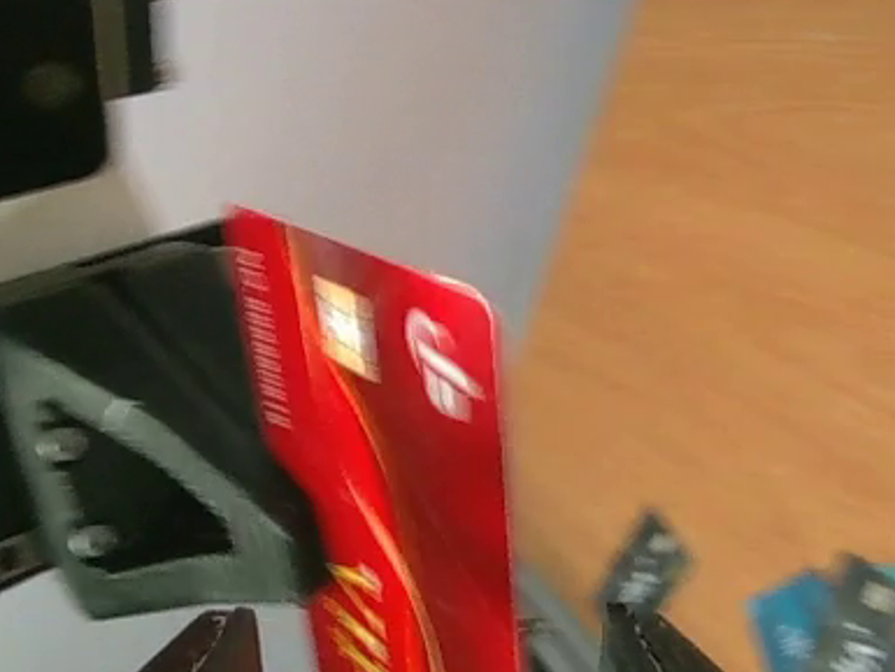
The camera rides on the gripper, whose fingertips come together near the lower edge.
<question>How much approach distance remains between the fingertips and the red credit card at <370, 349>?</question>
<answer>About 2.2 centimetres.</answer>
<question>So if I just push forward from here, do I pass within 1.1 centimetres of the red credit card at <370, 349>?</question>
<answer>no</answer>
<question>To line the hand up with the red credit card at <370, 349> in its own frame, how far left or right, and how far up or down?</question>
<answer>0.7 centimetres to the left, 2.5 centimetres up.</answer>
